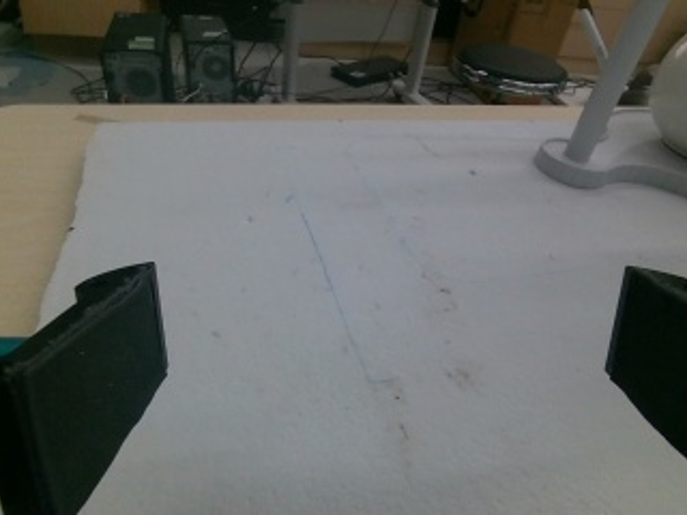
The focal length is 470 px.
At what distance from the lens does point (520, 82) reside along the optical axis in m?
1.207

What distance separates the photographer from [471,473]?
17.7 centimetres

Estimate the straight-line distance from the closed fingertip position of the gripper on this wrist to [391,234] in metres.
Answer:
0.176

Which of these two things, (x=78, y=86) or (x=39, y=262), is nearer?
(x=39, y=262)

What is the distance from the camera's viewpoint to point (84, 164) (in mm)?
307

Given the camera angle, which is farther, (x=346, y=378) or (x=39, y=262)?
(x=39, y=262)

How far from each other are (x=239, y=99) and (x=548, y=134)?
1.627m

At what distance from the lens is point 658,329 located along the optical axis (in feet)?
0.264

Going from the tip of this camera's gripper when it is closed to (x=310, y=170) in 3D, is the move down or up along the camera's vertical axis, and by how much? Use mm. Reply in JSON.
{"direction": "up", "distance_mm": 70}

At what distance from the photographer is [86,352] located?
0.212 ft

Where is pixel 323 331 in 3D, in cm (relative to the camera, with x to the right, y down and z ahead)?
(-1.0, 3.5, 22.1)

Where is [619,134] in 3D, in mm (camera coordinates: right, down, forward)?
(254, -114, 428)

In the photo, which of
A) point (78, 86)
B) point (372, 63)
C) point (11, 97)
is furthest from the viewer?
point (372, 63)

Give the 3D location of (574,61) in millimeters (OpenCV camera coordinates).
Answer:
(1316, -1122, 2653)

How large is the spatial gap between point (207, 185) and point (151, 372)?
236mm

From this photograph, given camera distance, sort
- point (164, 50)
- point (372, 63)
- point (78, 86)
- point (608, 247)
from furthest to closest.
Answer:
1. point (372, 63)
2. point (78, 86)
3. point (164, 50)
4. point (608, 247)

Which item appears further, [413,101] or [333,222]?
[413,101]

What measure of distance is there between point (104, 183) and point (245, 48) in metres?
2.405

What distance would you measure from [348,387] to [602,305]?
0.158 metres

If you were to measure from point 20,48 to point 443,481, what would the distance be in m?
2.696

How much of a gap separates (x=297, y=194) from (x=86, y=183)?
132 millimetres

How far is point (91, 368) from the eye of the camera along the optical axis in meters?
0.065

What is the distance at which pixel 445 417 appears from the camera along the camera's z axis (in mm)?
194

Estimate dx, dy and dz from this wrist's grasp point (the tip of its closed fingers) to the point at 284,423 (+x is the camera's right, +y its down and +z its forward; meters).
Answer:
(-0.032, 0.058, 0.069)

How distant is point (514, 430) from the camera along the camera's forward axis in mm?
194

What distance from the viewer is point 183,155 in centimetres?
33.0

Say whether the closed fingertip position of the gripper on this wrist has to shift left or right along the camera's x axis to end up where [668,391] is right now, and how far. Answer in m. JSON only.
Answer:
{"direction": "right", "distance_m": 0.046}
